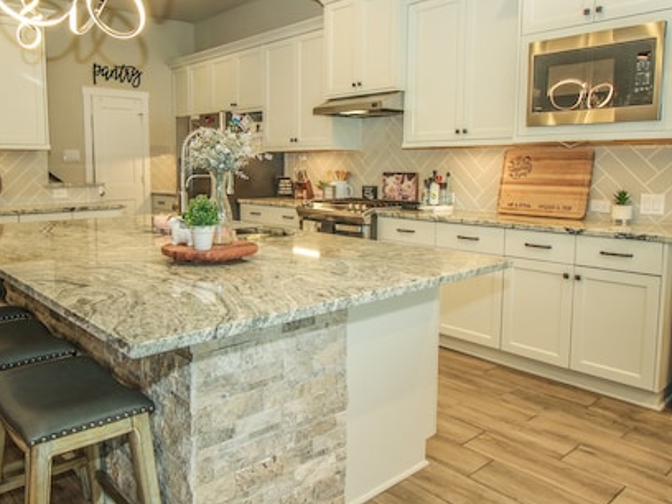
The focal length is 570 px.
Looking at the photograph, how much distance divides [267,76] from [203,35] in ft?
6.08

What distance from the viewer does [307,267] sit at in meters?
2.01

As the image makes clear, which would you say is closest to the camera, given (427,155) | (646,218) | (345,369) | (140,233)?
(345,369)

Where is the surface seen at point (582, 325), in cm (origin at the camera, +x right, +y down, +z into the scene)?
(136, 40, 329)

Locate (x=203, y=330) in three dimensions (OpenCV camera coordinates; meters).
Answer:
(-0.30, 0.17, 1.25)

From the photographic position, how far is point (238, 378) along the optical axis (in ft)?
5.47

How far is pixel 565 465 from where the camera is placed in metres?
2.56

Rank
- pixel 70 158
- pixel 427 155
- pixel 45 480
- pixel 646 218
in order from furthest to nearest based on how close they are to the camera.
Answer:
pixel 70 158
pixel 427 155
pixel 646 218
pixel 45 480

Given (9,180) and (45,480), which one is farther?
(9,180)

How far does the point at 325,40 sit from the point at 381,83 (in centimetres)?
74

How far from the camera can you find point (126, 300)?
1.51 m

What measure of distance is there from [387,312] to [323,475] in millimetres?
613

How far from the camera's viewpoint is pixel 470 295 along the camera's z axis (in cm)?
383

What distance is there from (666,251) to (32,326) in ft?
9.74

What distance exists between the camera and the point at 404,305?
222cm

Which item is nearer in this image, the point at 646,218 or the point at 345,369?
the point at 345,369

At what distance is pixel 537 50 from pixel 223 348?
2.73m

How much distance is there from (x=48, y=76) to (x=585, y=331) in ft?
17.4

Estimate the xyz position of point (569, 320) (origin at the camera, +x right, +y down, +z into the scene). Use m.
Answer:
(1.31, 0.38, 3.34)

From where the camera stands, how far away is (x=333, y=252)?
2.35 meters

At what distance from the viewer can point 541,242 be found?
3405mm

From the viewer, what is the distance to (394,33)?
415 centimetres

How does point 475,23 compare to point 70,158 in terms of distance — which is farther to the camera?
point 70,158
